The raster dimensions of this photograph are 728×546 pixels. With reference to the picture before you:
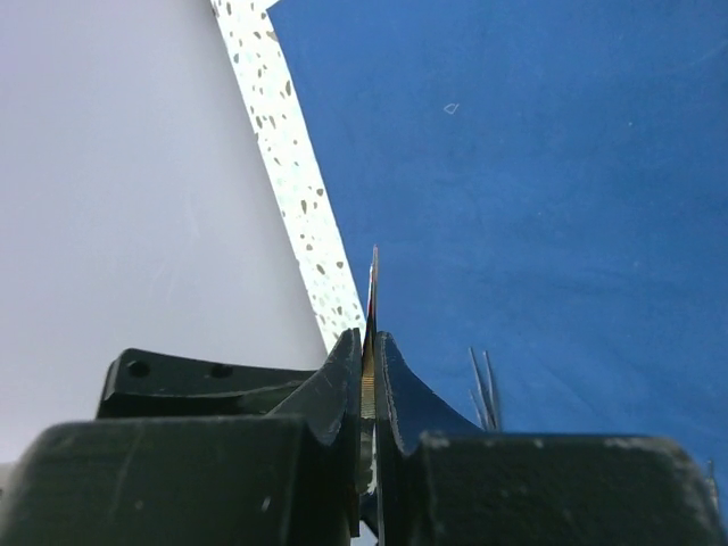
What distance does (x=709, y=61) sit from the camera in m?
0.234

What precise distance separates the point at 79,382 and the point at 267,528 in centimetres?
73.4

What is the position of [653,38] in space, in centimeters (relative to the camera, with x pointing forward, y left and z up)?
(24.8, -15.7, 13.6)

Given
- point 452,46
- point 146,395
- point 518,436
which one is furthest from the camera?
point 452,46

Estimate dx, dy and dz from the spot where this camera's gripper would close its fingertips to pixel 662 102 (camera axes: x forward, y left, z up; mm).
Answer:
(108, -170, 121)

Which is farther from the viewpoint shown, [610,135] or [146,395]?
[610,135]

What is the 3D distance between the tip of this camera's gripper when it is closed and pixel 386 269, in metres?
0.399

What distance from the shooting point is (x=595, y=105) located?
0.286 m

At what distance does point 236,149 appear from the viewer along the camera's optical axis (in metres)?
0.714

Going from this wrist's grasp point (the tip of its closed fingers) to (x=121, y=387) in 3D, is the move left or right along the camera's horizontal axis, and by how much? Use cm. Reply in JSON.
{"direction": "left", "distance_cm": 10.0}

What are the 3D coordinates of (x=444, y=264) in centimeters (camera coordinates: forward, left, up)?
(46.0, -7.3, 1.6)

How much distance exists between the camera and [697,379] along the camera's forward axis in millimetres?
307

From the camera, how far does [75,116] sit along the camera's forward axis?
57.9 cm

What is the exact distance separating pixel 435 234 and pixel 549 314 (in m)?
0.136

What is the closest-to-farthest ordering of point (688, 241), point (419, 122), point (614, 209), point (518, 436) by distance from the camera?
point (518, 436)
point (688, 241)
point (614, 209)
point (419, 122)

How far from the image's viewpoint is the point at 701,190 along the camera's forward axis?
0.854 ft

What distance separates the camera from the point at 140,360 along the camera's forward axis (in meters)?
0.191

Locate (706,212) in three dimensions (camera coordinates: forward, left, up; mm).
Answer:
(263, -198, 40)

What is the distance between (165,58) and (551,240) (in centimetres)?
59.5

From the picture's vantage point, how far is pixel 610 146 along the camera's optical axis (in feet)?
0.949

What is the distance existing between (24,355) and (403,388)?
681mm

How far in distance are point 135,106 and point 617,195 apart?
0.620 meters

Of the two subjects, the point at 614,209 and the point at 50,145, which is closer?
the point at 614,209

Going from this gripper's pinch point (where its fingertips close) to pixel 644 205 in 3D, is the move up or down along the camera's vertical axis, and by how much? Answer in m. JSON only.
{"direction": "up", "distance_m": 0.066}

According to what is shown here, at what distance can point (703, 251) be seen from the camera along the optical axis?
0.272 meters

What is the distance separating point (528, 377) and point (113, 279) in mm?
567
